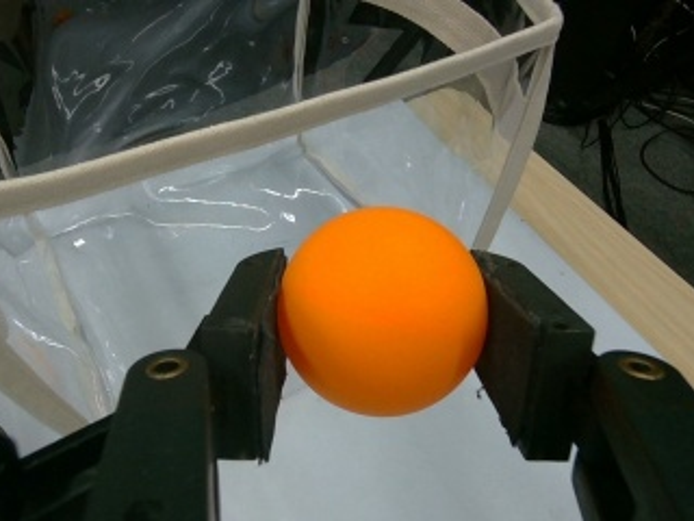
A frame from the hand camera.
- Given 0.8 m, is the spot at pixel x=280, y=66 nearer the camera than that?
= Yep.
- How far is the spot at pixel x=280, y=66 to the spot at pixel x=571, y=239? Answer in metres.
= 0.291
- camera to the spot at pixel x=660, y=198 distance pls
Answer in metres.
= 1.346
